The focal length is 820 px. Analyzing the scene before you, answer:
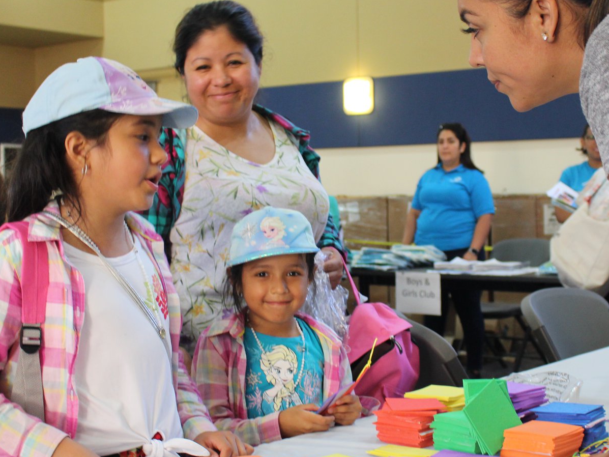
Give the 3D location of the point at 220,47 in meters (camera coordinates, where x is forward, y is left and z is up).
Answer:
(2.33, 0.23, 0.50)

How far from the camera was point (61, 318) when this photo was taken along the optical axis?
149cm

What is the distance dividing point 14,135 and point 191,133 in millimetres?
9379

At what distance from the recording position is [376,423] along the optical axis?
5.36 feet

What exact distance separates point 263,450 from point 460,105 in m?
6.49

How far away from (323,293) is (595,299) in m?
1.26

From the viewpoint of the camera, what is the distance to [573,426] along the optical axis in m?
1.46

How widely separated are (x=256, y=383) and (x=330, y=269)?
1.61 feet

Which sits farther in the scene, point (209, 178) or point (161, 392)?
point (209, 178)

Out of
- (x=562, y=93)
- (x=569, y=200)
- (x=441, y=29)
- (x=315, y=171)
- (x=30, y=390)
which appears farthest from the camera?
(x=441, y=29)

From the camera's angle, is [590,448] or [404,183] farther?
[404,183]

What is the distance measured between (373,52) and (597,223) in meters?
4.36

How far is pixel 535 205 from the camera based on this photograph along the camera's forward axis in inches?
279

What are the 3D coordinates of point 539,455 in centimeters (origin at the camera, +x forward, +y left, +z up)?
(140, -40, -39)

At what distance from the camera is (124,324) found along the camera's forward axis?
159 centimetres

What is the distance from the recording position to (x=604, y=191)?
4318mm

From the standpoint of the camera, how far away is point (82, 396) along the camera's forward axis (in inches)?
59.8

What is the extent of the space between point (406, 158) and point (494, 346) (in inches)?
87.8

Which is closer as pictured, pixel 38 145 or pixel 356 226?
pixel 38 145

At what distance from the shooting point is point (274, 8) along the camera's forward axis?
876cm

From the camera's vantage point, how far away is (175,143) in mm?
2254

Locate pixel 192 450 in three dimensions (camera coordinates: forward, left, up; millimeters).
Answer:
(1482, 201, -398)

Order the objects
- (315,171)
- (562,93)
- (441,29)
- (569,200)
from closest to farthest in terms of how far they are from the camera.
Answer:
(562,93) < (315,171) < (569,200) < (441,29)
